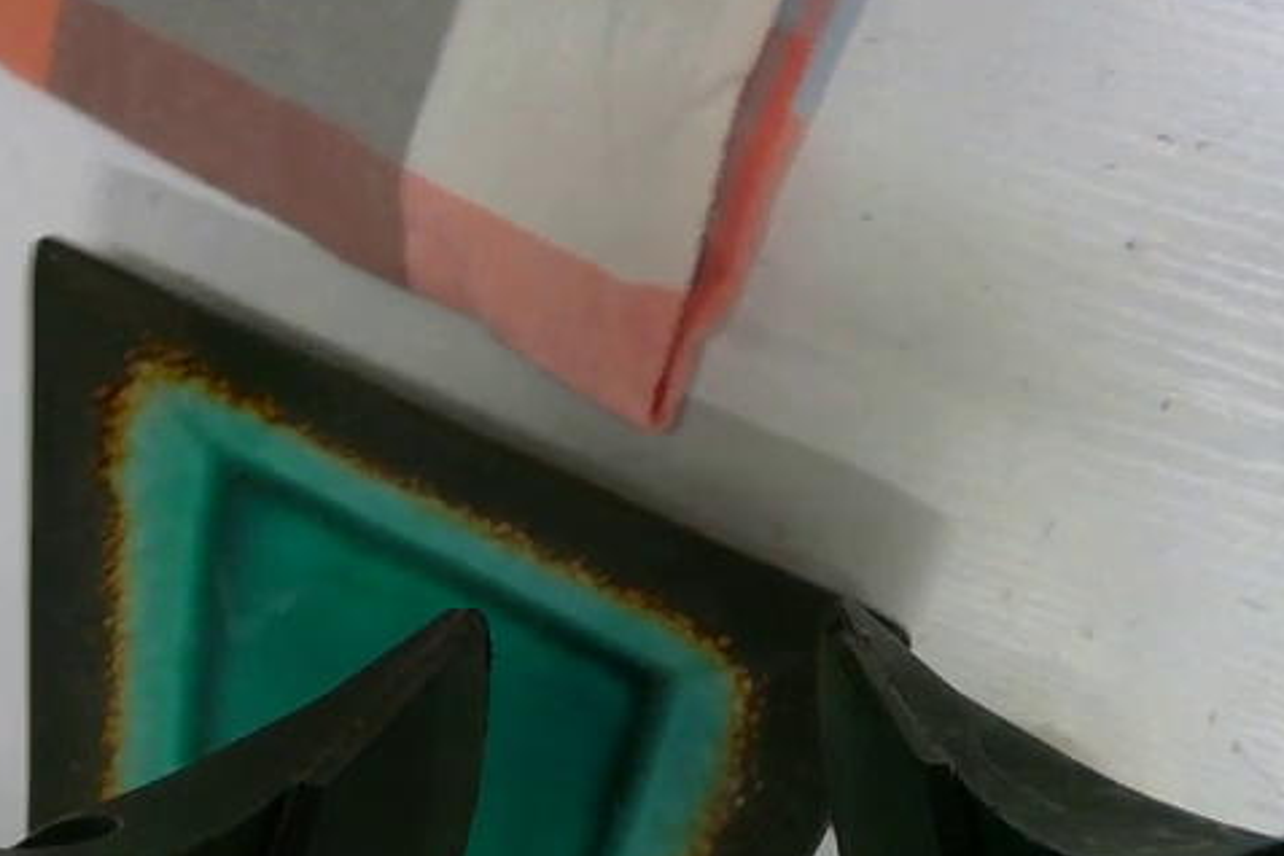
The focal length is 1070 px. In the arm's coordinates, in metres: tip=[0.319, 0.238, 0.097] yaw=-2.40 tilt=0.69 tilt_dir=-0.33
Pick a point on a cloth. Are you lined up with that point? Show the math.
Cloth: at (502, 63)
Where the gripper would land if it went straight down: (787, 497)
Gap right in the picture ~ -0.053 m
Gap up in the picture ~ 0.081 m
Picture right, in the arm's axes = (cos(yaw), sin(yaw)) = (cos(-2.40), sin(-2.40)) = (-0.737, -0.675)
Picture up, in the arm's axes = (-sin(yaw), cos(yaw)) = (0.675, -0.737)
Move = gap right * picture right + gap up * picture up = -0.053 * (-0.737, -0.675) + 0.081 * (0.675, -0.737) = (0.094, -0.024) m
Goal = tip + move = (0.319, 0.238) + (0.094, -0.024) = (0.413, 0.214) m
Distance to move = sqrt(0.094**2 + (-0.024)**2) = 0.097 m
Lined up (within 0.02 m)? 0.097 >= 0.02, so no
